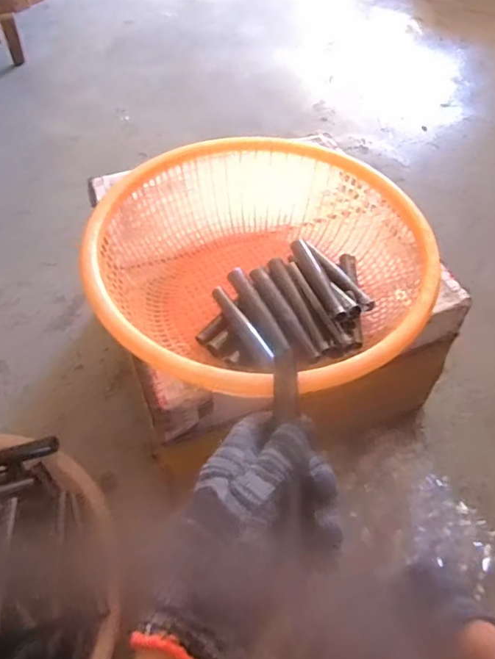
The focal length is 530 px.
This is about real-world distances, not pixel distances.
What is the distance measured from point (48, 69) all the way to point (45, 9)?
38.6 centimetres

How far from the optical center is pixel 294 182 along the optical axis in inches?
30.77

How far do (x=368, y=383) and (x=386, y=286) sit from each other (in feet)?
0.840

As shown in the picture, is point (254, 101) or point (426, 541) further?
point (254, 101)

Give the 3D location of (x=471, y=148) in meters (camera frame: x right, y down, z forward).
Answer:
(0.656, -0.532, 1.443)

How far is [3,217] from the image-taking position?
1.165m

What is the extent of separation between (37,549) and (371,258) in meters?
0.541

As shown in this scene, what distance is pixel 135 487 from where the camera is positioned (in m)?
0.899

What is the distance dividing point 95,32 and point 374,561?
1747mm

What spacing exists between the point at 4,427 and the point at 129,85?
1.085 meters

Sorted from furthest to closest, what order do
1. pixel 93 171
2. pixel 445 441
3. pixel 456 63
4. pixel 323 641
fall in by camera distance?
pixel 456 63
pixel 93 171
pixel 445 441
pixel 323 641

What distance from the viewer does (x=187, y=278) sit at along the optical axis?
73.7cm

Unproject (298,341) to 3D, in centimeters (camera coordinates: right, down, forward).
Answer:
(6.1, 0.9, 62.5)

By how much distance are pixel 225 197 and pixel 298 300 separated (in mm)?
225

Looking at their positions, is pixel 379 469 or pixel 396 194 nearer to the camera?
pixel 396 194

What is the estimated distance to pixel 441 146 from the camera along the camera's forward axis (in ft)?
4.686

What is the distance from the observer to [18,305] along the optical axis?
104.9 centimetres

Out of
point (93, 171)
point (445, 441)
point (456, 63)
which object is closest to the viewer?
point (445, 441)

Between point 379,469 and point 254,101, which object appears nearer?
point 379,469

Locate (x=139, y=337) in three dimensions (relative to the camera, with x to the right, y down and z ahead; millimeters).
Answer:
(-103, 3, 521)

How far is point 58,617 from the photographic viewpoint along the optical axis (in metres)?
0.652

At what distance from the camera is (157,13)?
5.945ft

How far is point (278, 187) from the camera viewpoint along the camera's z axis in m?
0.785
